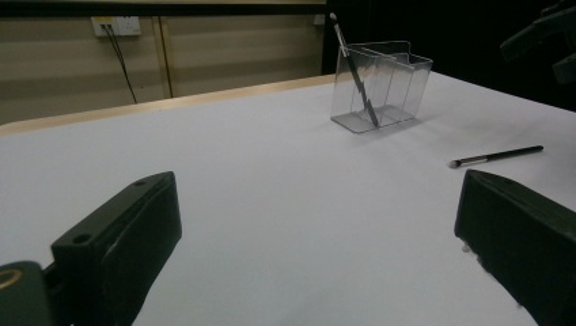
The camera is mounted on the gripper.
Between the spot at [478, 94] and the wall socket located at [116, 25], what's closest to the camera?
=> The spot at [478, 94]
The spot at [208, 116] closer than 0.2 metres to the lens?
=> No
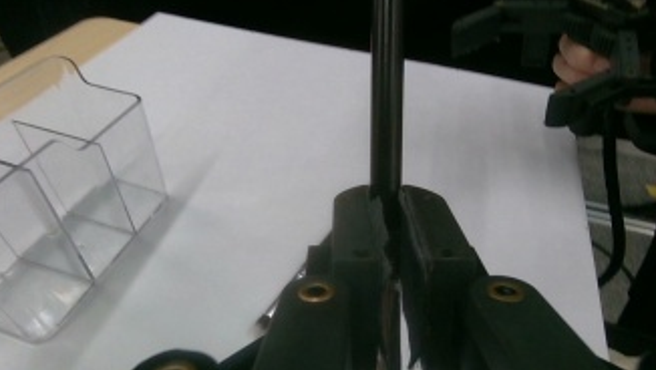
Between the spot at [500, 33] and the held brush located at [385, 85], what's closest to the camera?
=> The held brush located at [385, 85]
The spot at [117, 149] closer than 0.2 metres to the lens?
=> No
